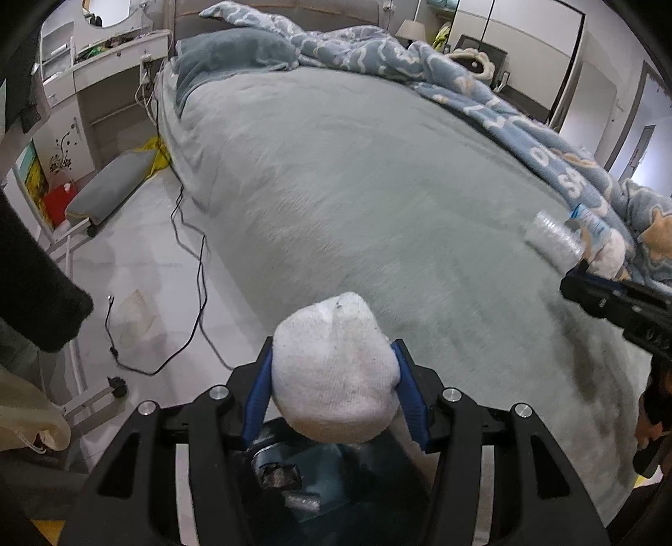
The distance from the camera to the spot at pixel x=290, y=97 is 354 mm.
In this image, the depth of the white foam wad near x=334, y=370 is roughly 101 mm.
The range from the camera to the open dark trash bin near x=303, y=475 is 386 mm.
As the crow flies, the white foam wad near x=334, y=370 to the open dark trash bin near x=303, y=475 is 447 mm.
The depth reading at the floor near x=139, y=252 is 639 mm.
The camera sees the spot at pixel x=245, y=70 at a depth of 522 mm.
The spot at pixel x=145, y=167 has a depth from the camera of 830 mm.
